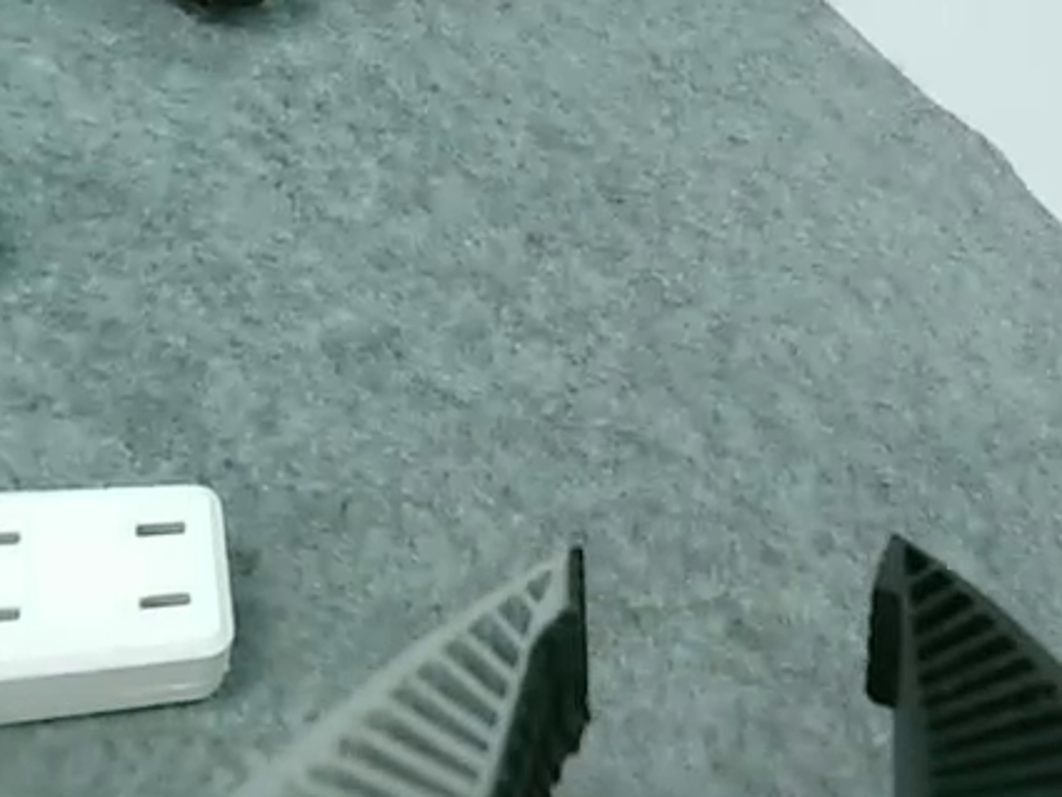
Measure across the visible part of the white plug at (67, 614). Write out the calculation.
True size ≈ 3.2 cm
Edge pixels: (62, 493), (72, 713)
Size in pixels = √((72 - 62)² + (713 - 493)²) = 220 px
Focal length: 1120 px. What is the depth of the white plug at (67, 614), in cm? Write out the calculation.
Depth = focal length × true size / size in pixels = 1120 × 3.2 / 220 = 16.3 cm
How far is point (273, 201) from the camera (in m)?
0.25
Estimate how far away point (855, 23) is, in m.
0.46
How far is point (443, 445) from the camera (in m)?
0.24
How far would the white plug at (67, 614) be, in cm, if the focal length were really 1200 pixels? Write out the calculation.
Depth = focal length × true size / size in pixels = 1200 × 3.2 / 220 = 17.5 cm
